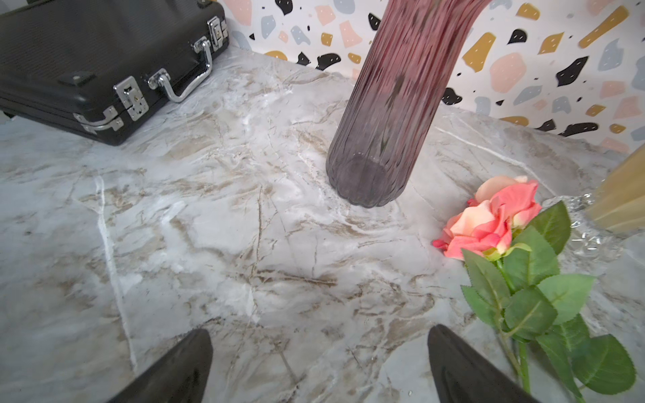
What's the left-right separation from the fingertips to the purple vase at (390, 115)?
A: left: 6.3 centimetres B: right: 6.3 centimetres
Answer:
B: right: 6.3 centimetres
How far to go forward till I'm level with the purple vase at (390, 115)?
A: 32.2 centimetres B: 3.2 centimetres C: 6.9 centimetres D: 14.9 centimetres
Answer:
D: 14.9 centimetres
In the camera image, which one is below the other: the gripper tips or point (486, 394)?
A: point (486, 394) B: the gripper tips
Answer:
A: point (486, 394)
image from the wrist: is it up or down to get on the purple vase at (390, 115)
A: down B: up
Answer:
B: up
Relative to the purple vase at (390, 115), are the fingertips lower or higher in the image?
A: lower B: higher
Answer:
A: lower
